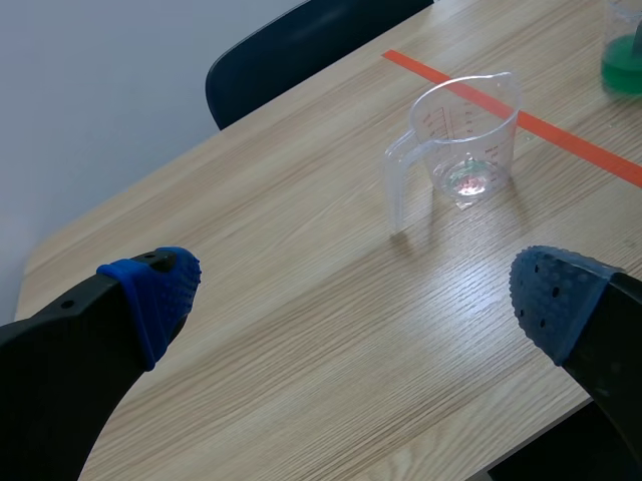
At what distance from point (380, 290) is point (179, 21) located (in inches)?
23.62

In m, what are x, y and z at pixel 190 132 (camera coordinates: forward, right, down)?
(0.747, -0.256, -0.221)

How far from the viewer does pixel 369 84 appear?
57.9 centimetres

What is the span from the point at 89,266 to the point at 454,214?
1.577ft

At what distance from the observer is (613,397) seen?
7.9cm

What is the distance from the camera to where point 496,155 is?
1.085 ft

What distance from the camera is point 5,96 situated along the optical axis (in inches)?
22.62

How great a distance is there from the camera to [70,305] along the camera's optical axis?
0.078m

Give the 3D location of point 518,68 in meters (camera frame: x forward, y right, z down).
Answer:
(0.479, 0.238, -0.222)

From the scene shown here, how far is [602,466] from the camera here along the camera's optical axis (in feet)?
0.764

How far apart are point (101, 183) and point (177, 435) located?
54.4 cm

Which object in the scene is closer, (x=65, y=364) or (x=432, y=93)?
(x=65, y=364)

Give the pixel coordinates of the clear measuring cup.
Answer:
(461, 140)

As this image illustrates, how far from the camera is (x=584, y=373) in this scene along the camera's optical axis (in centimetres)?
8.6

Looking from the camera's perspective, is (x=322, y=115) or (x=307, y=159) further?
(x=322, y=115)

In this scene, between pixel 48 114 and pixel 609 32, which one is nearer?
pixel 609 32

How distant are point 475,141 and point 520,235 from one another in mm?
92

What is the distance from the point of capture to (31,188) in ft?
2.043
